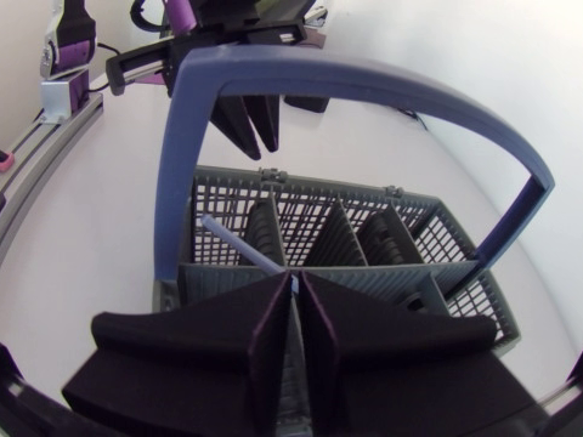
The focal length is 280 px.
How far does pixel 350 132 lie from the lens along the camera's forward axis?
583 millimetres

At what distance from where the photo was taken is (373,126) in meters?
0.66

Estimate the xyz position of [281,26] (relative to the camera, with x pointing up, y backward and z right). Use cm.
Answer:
(15.1, -17.9, -0.9)

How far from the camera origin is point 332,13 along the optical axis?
1.74m

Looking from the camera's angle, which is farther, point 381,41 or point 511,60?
point 381,41

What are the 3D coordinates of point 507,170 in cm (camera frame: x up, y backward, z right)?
(11.5, -53.7, 54.6)

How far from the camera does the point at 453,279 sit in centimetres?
18.9

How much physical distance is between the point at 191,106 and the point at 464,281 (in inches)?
8.83

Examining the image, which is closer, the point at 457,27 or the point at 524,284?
the point at 524,284

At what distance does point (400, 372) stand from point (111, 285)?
0.25 meters

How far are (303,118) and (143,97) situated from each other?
0.34m

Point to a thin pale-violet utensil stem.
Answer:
[235, 243]

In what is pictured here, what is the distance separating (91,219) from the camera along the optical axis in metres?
0.24

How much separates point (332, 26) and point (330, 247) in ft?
7.05

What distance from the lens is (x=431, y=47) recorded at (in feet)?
2.58

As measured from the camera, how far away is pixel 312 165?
1.427 feet

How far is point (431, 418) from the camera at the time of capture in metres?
0.03

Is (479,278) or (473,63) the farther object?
(473,63)
